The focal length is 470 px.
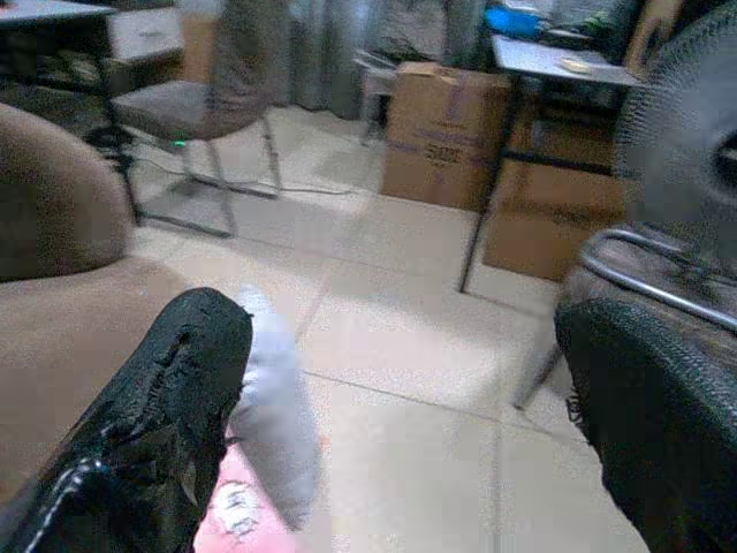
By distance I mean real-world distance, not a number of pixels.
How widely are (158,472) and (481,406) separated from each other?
1179 millimetres

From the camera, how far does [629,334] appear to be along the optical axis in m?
0.078

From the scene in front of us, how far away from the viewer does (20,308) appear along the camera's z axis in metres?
0.776

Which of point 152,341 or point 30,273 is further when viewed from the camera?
point 30,273

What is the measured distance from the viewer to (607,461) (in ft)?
0.309

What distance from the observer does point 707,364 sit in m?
0.074

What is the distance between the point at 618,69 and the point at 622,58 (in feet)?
0.323

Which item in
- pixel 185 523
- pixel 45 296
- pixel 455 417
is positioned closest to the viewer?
pixel 185 523

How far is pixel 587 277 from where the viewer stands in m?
0.917

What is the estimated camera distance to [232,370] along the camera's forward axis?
8.6 cm

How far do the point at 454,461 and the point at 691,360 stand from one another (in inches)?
41.14

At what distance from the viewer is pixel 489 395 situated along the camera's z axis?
1188 millimetres

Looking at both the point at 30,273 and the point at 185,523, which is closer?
the point at 185,523

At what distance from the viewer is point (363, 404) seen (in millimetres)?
1133

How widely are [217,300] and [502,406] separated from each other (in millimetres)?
1177

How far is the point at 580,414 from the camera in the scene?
0.103 m

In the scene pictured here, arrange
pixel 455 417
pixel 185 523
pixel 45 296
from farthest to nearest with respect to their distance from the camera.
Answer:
pixel 455 417
pixel 45 296
pixel 185 523

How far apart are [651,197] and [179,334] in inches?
39.76

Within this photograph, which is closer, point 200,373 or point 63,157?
point 200,373

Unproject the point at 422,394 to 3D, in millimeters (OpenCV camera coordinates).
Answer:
(136, 308, 1175)

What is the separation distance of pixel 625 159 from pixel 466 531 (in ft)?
2.591

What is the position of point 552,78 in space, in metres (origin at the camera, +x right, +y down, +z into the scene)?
(0.454, -0.473, 1.148)

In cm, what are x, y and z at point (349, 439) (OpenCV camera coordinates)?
(-4.0, 37.6, 105.1)
